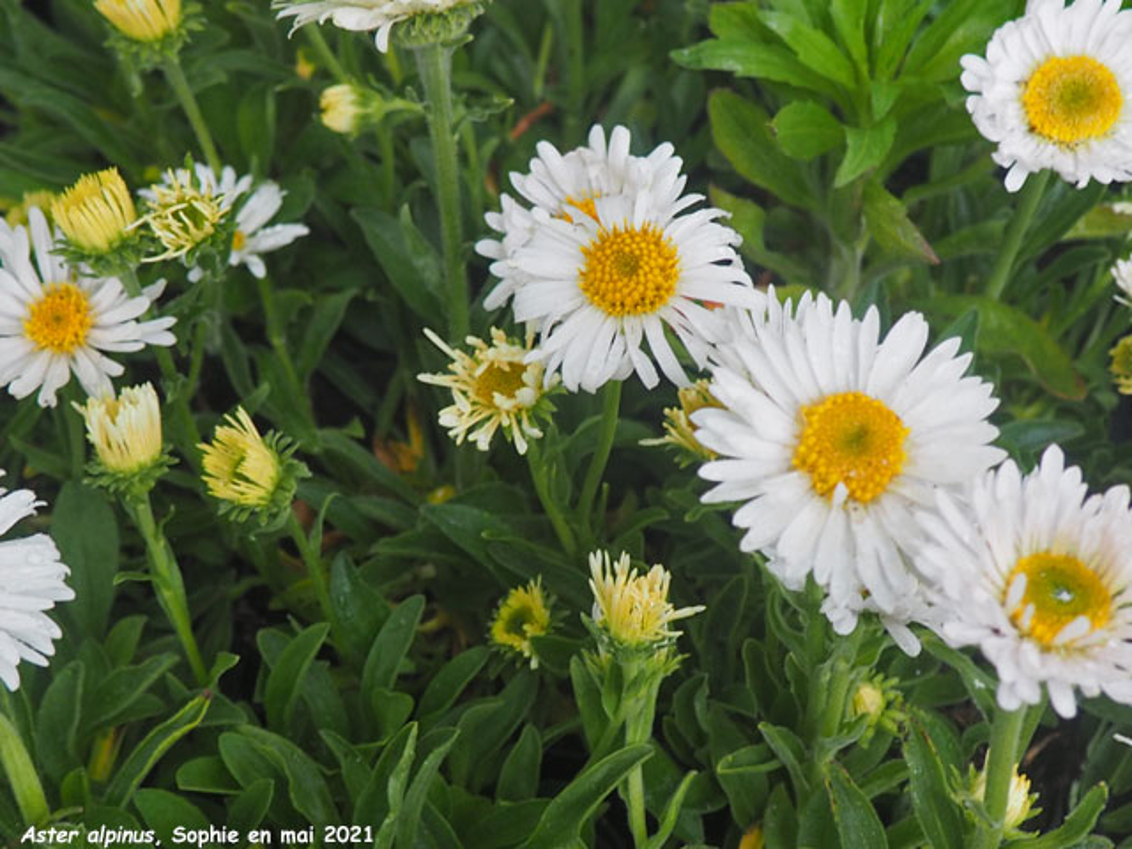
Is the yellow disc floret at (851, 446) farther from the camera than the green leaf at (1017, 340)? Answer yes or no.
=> No
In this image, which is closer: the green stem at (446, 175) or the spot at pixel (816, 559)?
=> The spot at pixel (816, 559)
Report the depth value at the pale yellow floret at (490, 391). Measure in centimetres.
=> 26.3 centimeters
